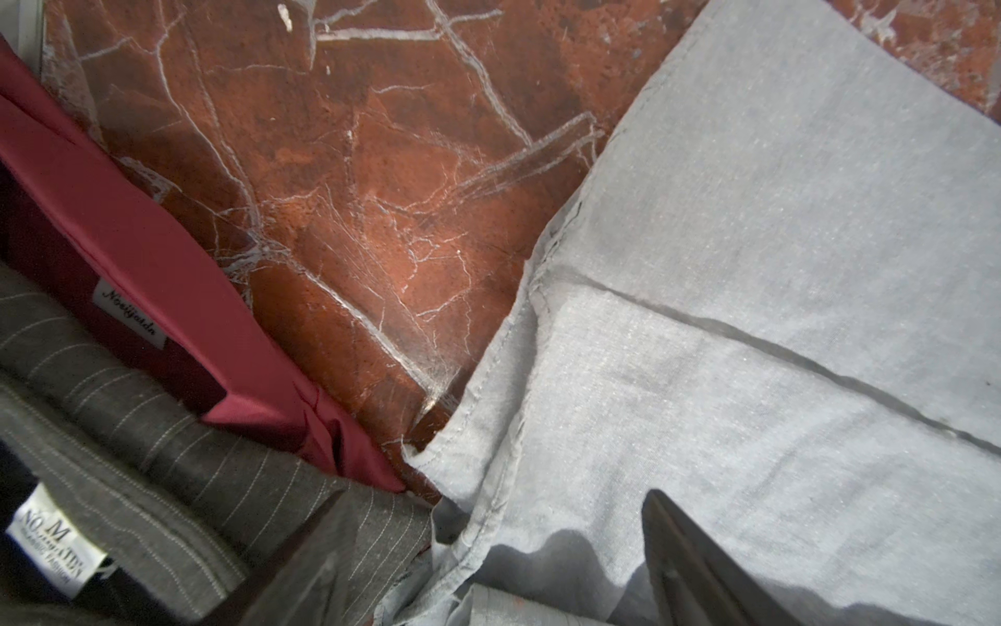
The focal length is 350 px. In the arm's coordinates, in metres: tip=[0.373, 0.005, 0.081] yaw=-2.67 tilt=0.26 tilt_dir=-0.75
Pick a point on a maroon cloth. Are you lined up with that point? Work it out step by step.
Maroon cloth: pixel (85, 229)
Spot straight below the gripper: (506, 411)
Offset right in the picture ≈ -0.139 m
Offset up in the picture ≈ 0.070 m
Picture right, in the arm's axes = (cos(yaw), sin(yaw)) = (cos(-2.67), sin(-2.67)) = (-0.891, -0.454)
Picture up, in the arm's axes = (-sin(yaw), cos(yaw)) = (0.454, -0.891)
Move = offset right × picture right + offset up × picture up = -0.139 × (-0.891, -0.454) + 0.070 × (0.454, -0.891) = (0.156, 0.001) m
Target = tip + move = (0.373, 0.005) + (0.156, 0.001) = (0.529, 0.006) m
Length of the move = √(0.156² + 0.001²) = 0.156 m
Lined up (within 0.02 m)? 0.156 ≥ 0.02, so no
